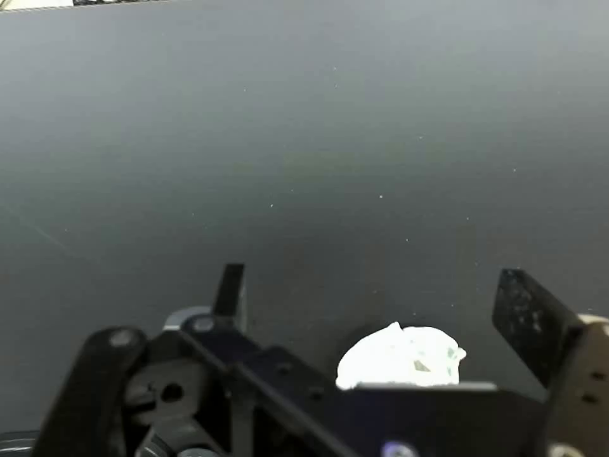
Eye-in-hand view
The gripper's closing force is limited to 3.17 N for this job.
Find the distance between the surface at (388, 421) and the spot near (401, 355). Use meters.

0.431

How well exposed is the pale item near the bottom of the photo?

It is overexposed, so most of its surface detail is washed out.

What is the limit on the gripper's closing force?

The closing force is limited to 3.17 N.

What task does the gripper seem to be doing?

Reaching for a white object

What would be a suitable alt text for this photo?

A black robotic gripper hovers over a dark surface with a small white object between its fingers.

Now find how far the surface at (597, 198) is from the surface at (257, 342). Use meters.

0.419

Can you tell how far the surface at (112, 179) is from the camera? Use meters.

0.502

